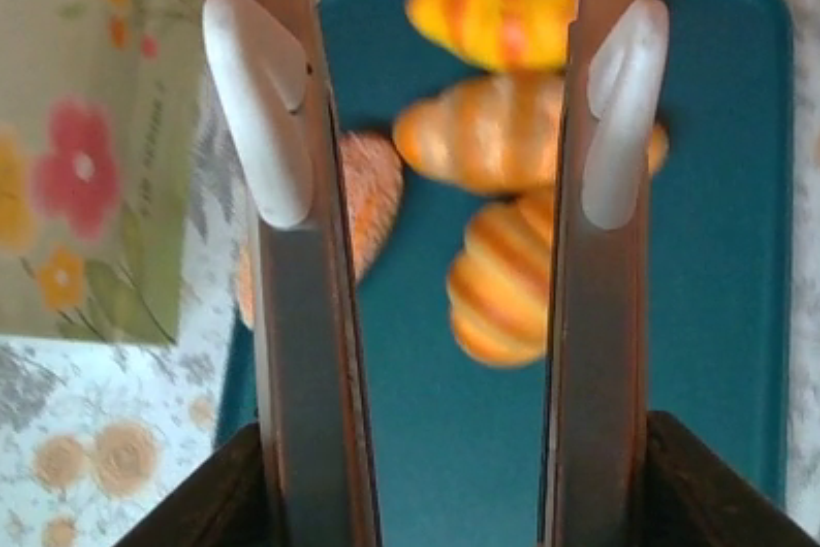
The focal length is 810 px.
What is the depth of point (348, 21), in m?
0.46
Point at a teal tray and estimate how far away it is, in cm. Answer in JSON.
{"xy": [459, 426], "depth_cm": 38.8}
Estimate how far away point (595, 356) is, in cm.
8.3
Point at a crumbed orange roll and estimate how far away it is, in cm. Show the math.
Pixel: (482, 137)
Endpoints: (478, 77), (478, 192)
Size in pixels = 192 - 77 = 115 px
Real size ≈ 5.7 cm
Depth = focal length · real size / size in pixels = 810 · 5.7 / 115 = 40.1 cm
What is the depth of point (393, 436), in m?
0.39
